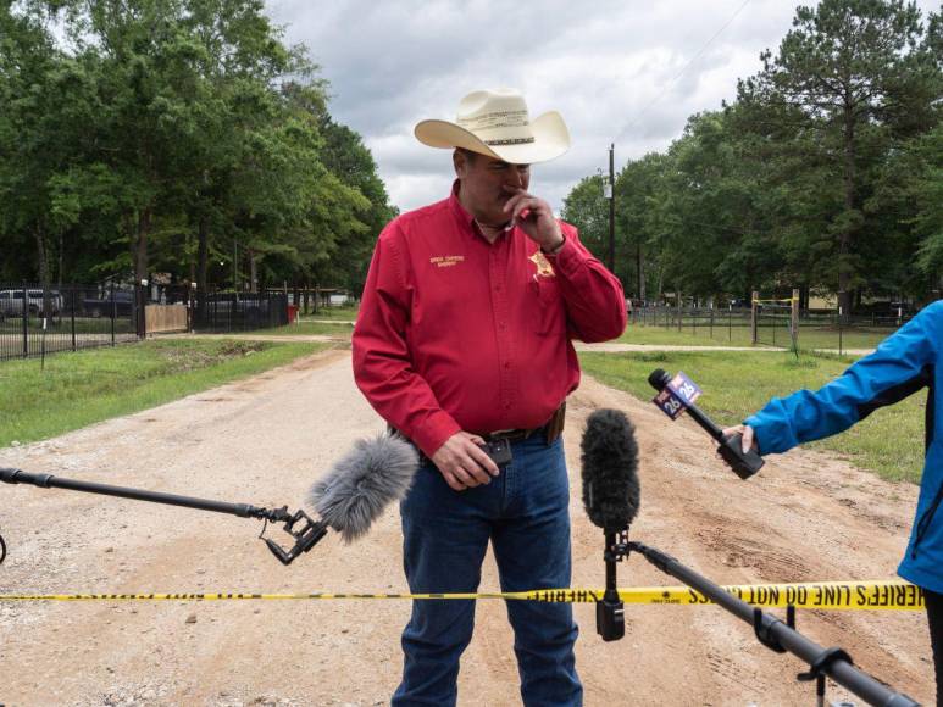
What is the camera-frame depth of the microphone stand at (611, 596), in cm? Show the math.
Edges: (612, 532), (609, 642)
Physical span parallel to the image plane ≈ 32.0 cm
Apparent span = √((612 − 609)² + (642 − 532)²) = 110 px
Focal length ≈ 790 px
Distance = focal length × physical span / apparent span = 790 × 32.0 / 110 = 229.8 cm
